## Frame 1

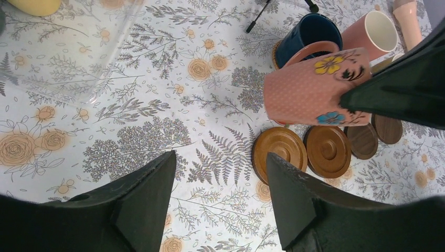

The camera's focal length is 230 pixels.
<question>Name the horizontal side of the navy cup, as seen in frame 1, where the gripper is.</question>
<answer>Left.</answer>
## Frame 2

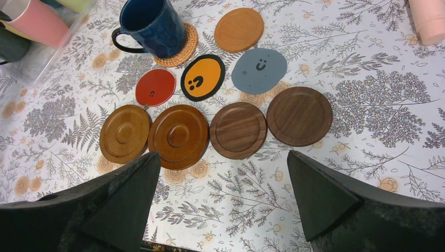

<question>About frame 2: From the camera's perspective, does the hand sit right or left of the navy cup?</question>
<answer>Right.</answer>
